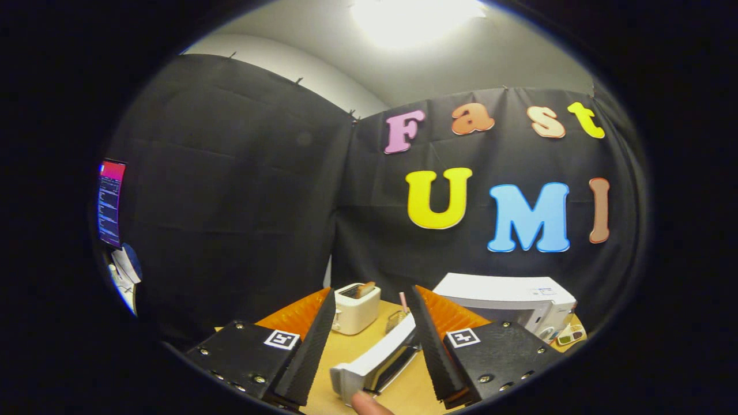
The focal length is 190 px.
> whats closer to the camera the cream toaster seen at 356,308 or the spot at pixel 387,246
the cream toaster seen at 356,308
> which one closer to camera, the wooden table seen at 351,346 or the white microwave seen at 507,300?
the white microwave
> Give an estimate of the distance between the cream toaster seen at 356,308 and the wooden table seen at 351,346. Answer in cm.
15.4 centimetres
